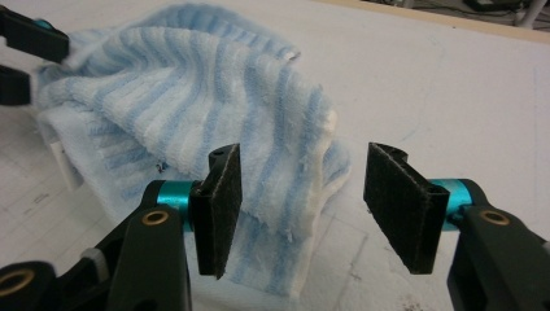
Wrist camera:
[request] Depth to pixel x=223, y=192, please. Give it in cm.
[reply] around 7.8 centimeters
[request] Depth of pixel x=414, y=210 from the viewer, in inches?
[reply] around 2.9 inches
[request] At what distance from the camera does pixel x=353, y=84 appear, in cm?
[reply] around 23.4 centimeters
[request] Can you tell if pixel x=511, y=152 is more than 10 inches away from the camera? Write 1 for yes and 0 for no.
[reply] 0
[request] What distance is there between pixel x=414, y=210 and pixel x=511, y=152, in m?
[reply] around 0.156 meters
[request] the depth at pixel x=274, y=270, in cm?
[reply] around 13.9 centimeters
